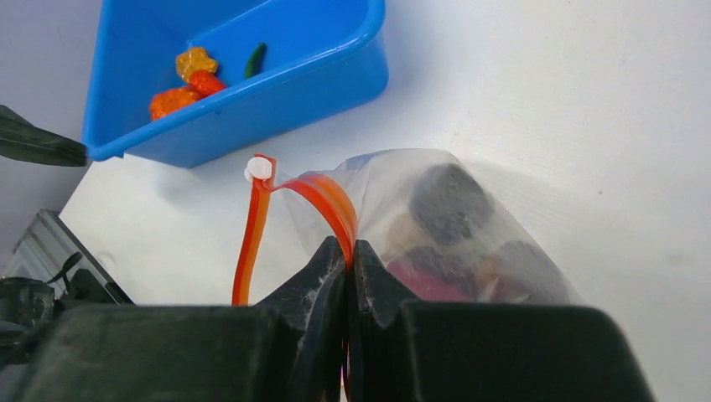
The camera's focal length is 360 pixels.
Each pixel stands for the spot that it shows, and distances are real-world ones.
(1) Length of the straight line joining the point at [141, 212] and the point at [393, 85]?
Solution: Approx. 416 millimetres.
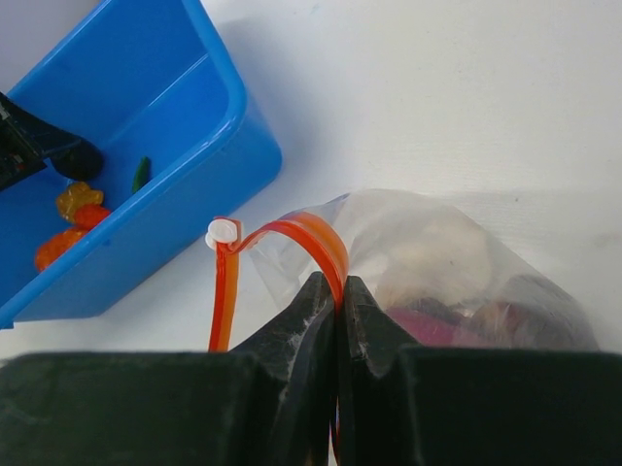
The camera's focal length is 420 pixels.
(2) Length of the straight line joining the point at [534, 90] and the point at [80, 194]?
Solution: Approx. 578 millimetres.
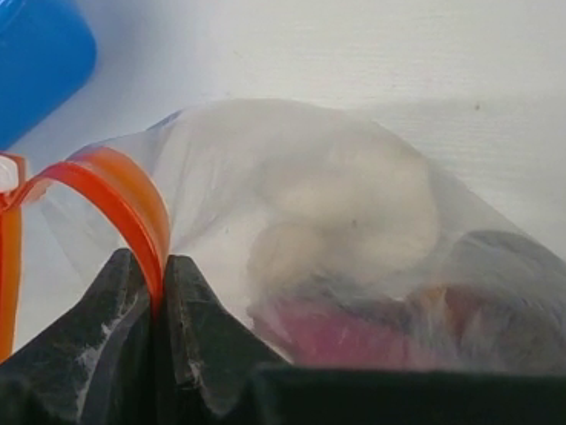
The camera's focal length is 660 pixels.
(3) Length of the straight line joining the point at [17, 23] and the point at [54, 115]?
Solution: Approx. 108 millimetres.
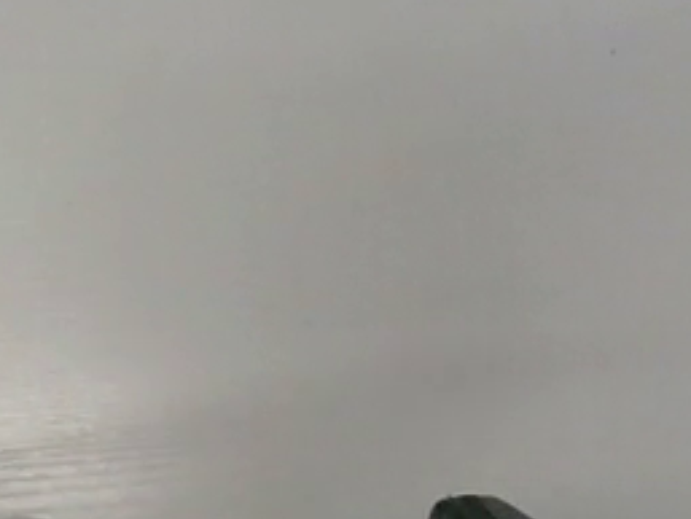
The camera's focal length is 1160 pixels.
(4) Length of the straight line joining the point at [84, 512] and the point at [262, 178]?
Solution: Approx. 128 millimetres.
